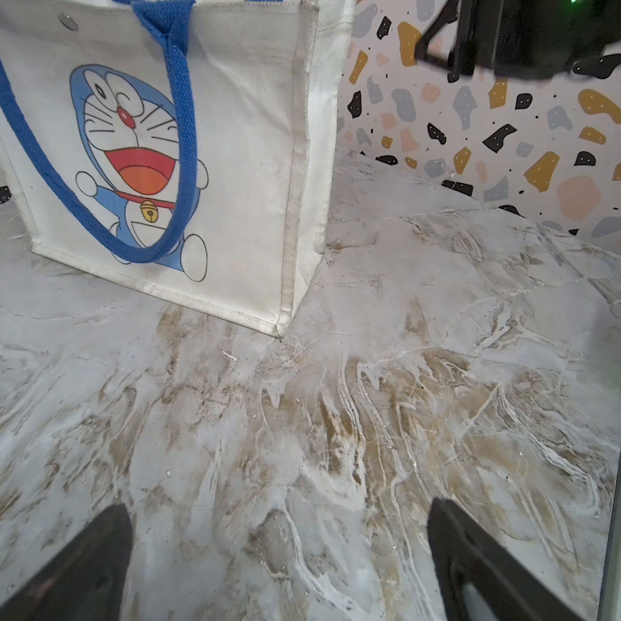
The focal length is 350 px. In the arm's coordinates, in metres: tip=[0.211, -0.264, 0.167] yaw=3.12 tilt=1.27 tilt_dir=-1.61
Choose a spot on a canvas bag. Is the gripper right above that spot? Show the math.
Canvas bag: pixel (211, 238)
Where the gripper would land: (265, 620)
Error right in the picture ≈ -0.059 m
Error up in the picture ≈ 0.236 m
Picture right, in the arm's axes = (cos(yaw), sin(yaw)) = (cos(3.12), sin(3.12)) = (-1.000, 0.022)
Picture up, in the arm's axes = (-sin(yaw), cos(yaw)) = (-0.022, -1.000)
Move = error right × picture right + error up × picture up = -0.059 × (-1.000, 0.022) + 0.236 × (-0.022, -1.000) = (0.054, -0.237) m
Goal = tip + move = (0.211, -0.264) + (0.054, -0.237) = (0.265, -0.501) m
Distance to move = √(0.054² + (-0.237)²) = 0.243 m
Lined up (within 0.02 m)? 0.243 ≥ 0.02, so no
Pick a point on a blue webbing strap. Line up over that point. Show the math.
Blue webbing strap: pixel (169, 20)
Where the gripper would land: (265, 620)
Error right in the picture ≈ -0.067 m
Error up in the picture ≈ 0.212 m
Picture right, in the arm's axes = (cos(yaw), sin(yaw)) = (cos(3.12), sin(3.12)) = (-1.000, 0.022)
Picture up, in the arm's axes = (-sin(yaw), cos(yaw)) = (-0.022, -1.000)
Move = error right × picture right + error up × picture up = -0.067 × (-1.000, 0.022) + 0.212 × (-0.022, -1.000) = (0.062, -0.213) m
Goal = tip + move = (0.211, -0.264) + (0.062, -0.213) = (0.273, -0.477) m
Distance to move = √(0.062² + (-0.213)²) = 0.222 m
Lined up before the move (within 0.02 m)? 0.222 ≥ 0.02, so no
